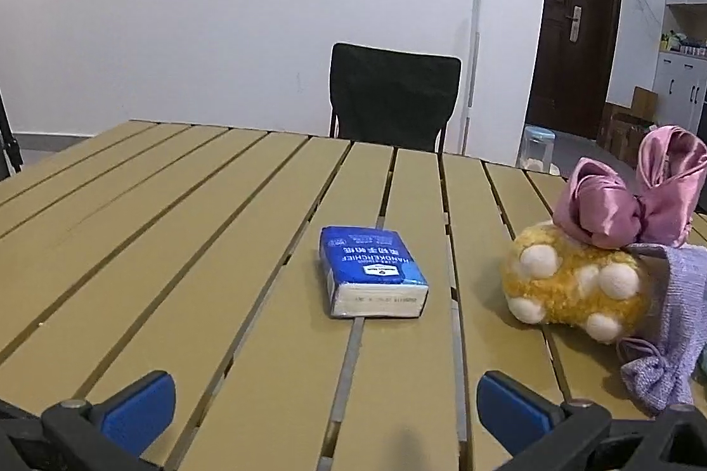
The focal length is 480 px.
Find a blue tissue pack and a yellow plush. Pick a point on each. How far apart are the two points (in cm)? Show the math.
Blue tissue pack: at (373, 277), depth ≈ 26.6 cm
Yellow plush: at (564, 280), depth ≈ 25.1 cm
Gap in the image plane ≈ 11.1 cm
Depth gap = 26.6 - 25.1 = 1.5 cm
Straight-line distance = √(gap in the image plane² + depth gap²) = √(11.1² + 1.5²) = 11.2 cm
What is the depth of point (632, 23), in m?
3.079
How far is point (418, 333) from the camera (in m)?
0.265
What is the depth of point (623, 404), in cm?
21.3
